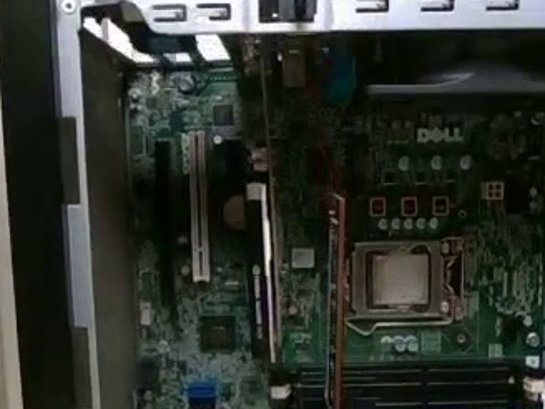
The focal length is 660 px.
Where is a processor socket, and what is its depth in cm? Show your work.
Position in the image: (399, 276)
Edge pixels: (397, 243), (397, 318)
Span in pixels = 318 − 243 = 75 px
Real span ≈ 4.5 cm
Distance from the camera = focal length × real span / span in pixels = 660 × 4.5 / 75 = 39.6 cm
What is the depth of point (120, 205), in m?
0.37
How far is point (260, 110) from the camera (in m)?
0.38
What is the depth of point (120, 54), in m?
0.35
